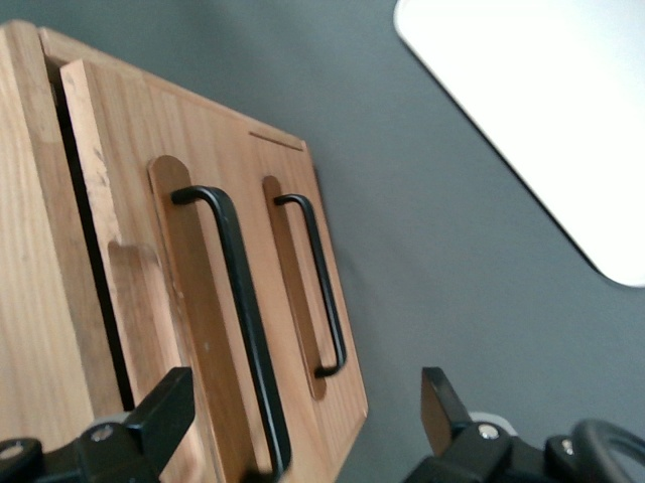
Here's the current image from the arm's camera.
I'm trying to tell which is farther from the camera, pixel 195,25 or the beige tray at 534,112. pixel 195,25
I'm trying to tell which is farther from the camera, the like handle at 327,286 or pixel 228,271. like handle at 327,286
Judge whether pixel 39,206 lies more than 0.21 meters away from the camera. No.
